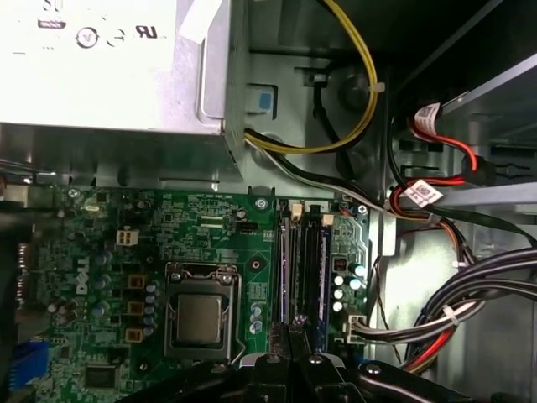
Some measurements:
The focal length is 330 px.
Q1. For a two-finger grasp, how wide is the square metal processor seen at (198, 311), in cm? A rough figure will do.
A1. I'd put it at 3cm.

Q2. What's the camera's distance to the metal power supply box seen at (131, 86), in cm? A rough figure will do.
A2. Around 10cm.

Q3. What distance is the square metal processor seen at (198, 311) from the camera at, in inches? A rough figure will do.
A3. That's 9in.

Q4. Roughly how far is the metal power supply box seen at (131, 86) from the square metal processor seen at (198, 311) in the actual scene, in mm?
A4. Somewhere around 170mm.

